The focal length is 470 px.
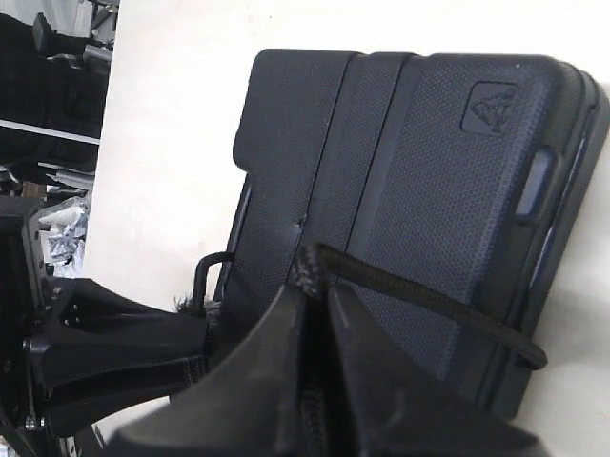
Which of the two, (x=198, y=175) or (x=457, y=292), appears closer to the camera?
(x=457, y=292)

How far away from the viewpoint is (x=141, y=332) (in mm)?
251

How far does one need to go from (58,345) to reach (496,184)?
0.211m

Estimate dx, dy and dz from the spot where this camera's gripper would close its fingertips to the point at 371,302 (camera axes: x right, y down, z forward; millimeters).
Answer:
(29, 8, 94)

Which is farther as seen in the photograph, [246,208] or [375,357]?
[246,208]

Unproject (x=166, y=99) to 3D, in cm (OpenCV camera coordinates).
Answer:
(-16.2, -13.1, 55.7)

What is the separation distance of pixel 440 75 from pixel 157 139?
434 mm

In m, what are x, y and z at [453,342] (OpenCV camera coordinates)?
(0.058, 0.051, 0.184)

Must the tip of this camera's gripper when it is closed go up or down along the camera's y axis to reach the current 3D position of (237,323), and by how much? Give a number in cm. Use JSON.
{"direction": "down", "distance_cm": 3.6}

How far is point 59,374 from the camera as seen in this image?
9.23 inches

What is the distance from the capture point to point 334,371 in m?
0.097

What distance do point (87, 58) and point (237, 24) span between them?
170.5cm

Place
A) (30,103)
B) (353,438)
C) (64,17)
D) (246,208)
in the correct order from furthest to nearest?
(64,17), (30,103), (246,208), (353,438)

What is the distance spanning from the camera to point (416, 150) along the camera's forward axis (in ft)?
0.673

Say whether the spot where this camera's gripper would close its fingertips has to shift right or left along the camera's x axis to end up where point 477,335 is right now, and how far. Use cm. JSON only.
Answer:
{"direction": "right", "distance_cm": 6.7}

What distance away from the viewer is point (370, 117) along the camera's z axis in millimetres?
228

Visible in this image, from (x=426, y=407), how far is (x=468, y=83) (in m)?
0.156

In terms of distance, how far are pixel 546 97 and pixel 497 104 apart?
0.018 metres

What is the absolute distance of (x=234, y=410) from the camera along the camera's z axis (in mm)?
62

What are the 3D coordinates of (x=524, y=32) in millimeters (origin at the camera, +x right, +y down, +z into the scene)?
(106, -85, 228)

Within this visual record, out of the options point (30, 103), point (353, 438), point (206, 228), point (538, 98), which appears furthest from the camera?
point (30, 103)

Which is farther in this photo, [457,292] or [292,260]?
[292,260]

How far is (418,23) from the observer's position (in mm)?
277

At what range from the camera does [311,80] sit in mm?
264

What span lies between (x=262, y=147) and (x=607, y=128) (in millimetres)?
179

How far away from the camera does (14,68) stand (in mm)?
1655

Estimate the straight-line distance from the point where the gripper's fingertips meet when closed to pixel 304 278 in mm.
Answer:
19
